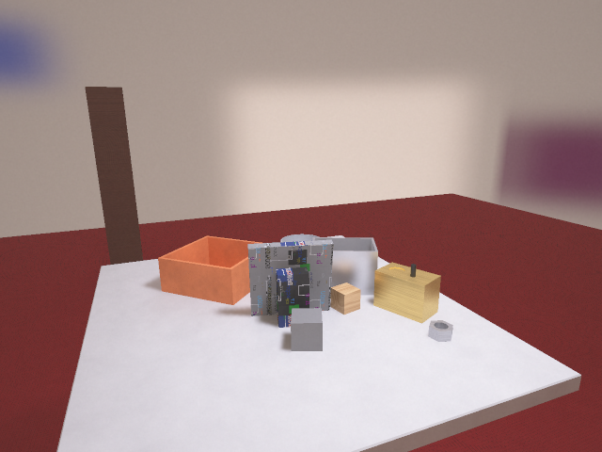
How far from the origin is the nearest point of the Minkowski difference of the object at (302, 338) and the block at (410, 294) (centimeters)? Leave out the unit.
16.1
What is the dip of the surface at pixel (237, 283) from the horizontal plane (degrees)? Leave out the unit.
90
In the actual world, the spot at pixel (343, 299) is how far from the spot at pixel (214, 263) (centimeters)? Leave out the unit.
41.4
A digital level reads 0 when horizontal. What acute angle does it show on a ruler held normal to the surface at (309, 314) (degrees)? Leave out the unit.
90
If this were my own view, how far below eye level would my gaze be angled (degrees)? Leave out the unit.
15
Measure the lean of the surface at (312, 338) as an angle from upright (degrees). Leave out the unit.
0
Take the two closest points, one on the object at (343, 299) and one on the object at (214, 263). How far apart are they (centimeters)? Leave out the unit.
19.2
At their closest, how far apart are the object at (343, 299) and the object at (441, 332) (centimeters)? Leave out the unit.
14.5
